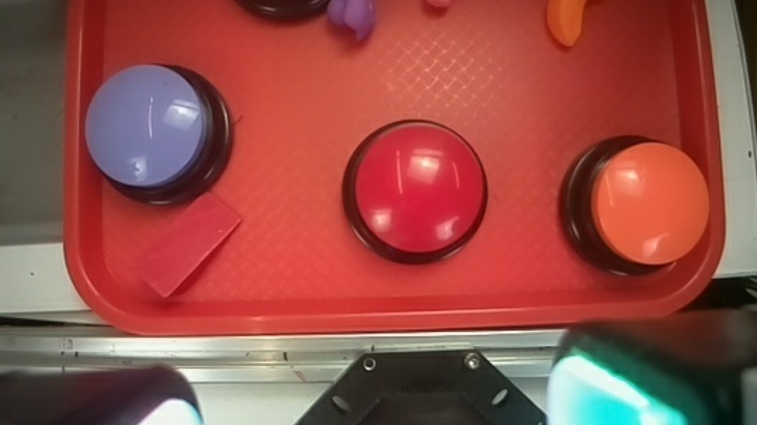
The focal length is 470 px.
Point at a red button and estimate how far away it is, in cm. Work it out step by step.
Pixel: (415, 190)
Edges: (414, 121), (414, 263)
Span in the image = 263 - 121 = 142 px
Actual span: about 8.5 cm
Depth = focal length * actual span / span in the image = 470 * 8.5 / 142 = 28.1 cm
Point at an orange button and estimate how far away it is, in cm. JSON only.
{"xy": [643, 206], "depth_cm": 26.3}
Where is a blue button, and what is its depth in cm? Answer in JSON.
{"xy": [151, 127], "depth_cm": 27.0}
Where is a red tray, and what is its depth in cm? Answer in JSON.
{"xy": [518, 82], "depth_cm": 29.9}
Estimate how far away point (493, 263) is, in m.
0.295
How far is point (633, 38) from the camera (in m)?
0.301
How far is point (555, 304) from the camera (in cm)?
28.3
